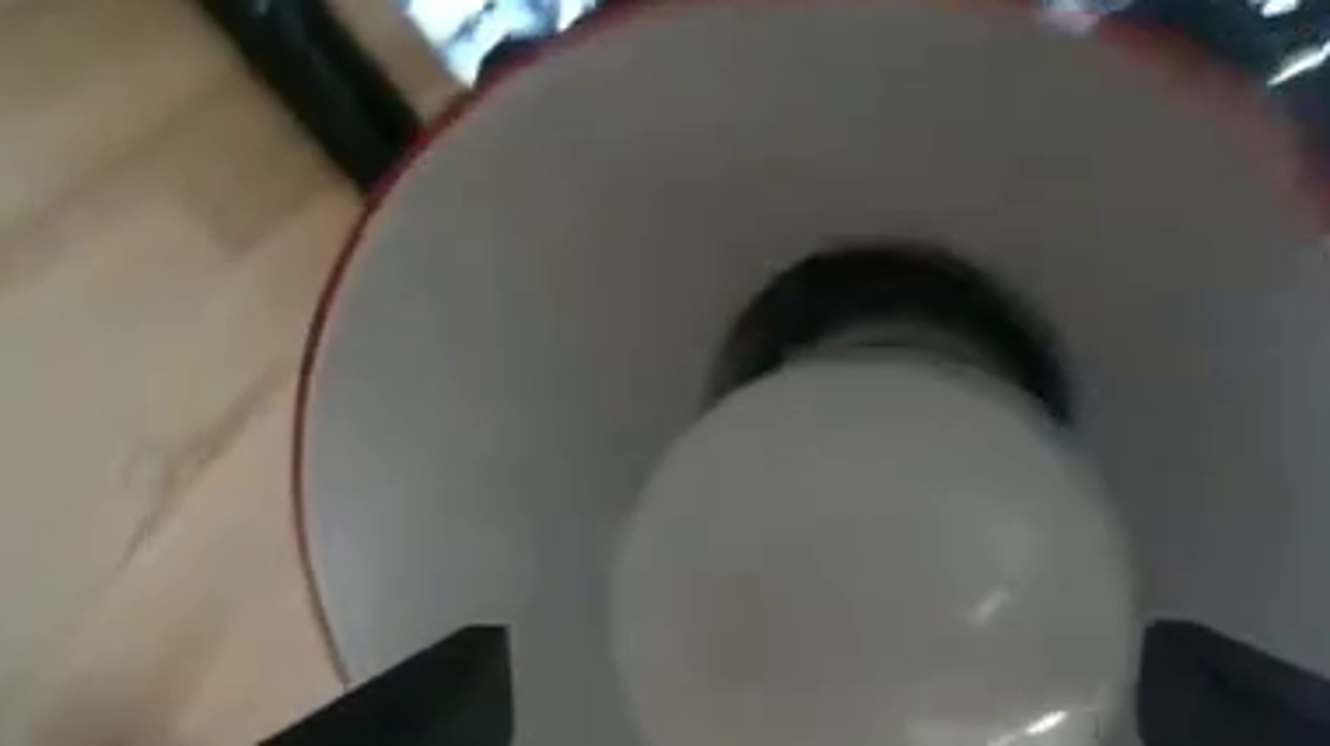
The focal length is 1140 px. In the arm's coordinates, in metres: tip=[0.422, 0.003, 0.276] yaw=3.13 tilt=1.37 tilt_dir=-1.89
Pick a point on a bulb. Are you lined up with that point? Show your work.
Bulb: at (880, 639)
Going straight down, the gripper lands at: (701, 725)
Error right in the picture: about 0.005 m
Error up in the picture: about 0.006 m
Picture right, in the arm's axes = (cos(yaw), sin(yaw)) = (cos(3.13), sin(3.13)) = (-1.000, 0.012)
Picture up, in the arm's axes = (-sin(yaw), cos(yaw)) = (-0.012, -1.000)
Move = error right * picture right + error up * picture up = 0.005 * (-1.000, 0.012) + 0.006 * (-0.012, -1.000) = (-0.005, -0.006) m
Target = tip + move = (0.422, 0.003) + (-0.005, -0.006) = (0.417, -0.003) m
Distance to move = sqrt((-0.005)^2 + (-0.006)^2) = 0.008 m
Lined up (within 0.02 m)? 0.008 < 0.02, so yes
